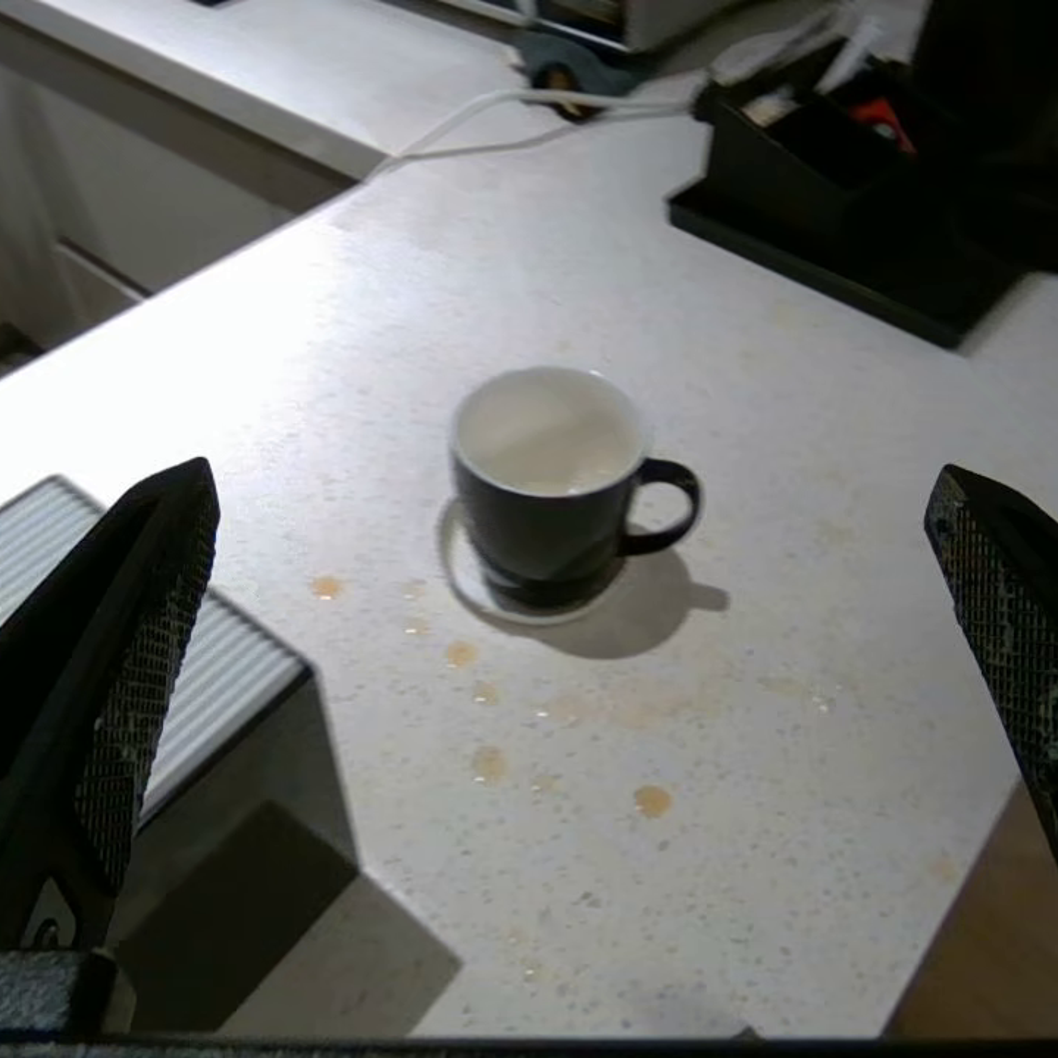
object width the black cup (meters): 0.097
